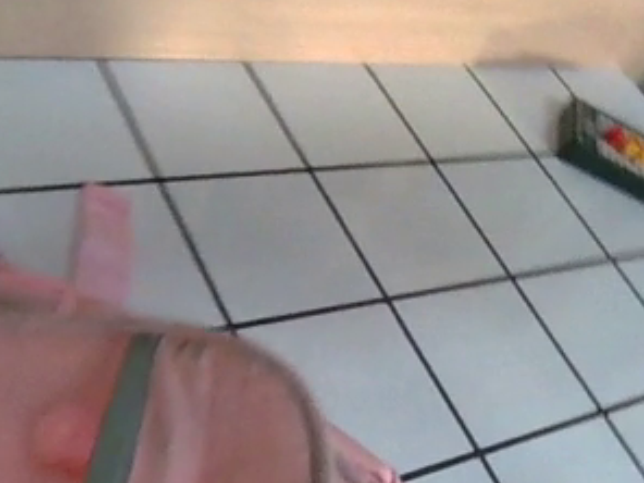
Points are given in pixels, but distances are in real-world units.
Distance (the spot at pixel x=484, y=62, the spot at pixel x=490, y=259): 8.7in
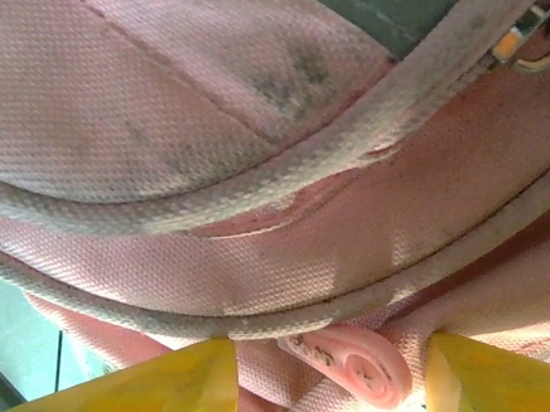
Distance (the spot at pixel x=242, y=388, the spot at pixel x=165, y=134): 2.6in
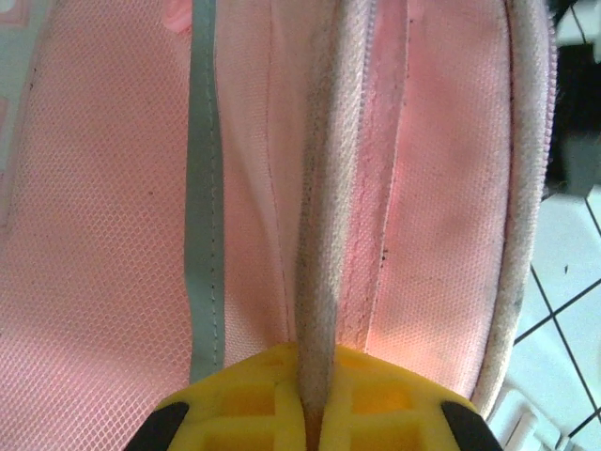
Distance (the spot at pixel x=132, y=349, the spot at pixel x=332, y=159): 4.1in
